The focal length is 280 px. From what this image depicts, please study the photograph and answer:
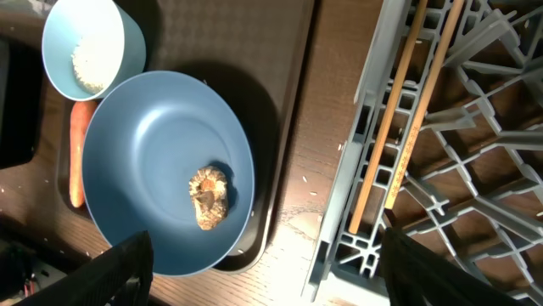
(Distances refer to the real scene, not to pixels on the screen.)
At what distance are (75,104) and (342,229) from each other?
1.092ft

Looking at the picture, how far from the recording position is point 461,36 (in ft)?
0.702

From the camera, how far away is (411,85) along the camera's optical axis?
0.224 m

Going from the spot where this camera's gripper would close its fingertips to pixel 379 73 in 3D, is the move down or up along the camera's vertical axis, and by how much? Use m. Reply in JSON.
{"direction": "up", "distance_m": 0.080}

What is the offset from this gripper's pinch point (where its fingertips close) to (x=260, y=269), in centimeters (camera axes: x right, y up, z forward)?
(-0.9, -9.2, 20.2)

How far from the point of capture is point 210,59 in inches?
11.71

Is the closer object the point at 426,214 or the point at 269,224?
the point at 426,214

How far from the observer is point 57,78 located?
0.312 meters

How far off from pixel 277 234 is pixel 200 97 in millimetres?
160

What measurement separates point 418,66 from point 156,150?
11.05 inches

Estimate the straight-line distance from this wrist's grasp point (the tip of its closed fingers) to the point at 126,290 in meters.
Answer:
0.046

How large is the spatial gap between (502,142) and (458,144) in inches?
1.19

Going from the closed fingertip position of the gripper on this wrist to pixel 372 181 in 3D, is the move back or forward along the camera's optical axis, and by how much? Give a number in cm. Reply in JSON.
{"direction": "forward", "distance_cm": 14.1}

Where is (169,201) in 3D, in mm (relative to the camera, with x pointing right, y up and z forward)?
(-116, -57, 319)

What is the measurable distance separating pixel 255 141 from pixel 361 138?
13.7 cm

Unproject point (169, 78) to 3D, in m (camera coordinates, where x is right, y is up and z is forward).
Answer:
(-0.095, 0.070, 0.263)

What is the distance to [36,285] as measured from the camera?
1.196 ft

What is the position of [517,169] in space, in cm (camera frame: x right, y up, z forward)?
(20.2, -1.5, 22.1)

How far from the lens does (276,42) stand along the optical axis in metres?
0.275

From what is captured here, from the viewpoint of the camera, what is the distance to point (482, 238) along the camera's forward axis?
0.230 m

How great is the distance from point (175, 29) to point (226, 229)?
0.747ft

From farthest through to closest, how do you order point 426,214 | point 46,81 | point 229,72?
1. point 46,81
2. point 229,72
3. point 426,214

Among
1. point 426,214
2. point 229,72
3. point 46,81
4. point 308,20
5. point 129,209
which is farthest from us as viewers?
point 46,81

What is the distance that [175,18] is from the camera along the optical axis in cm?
30.9

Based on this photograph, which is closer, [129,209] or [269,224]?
[269,224]

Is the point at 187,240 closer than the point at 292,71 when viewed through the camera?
No

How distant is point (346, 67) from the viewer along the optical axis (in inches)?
10.15
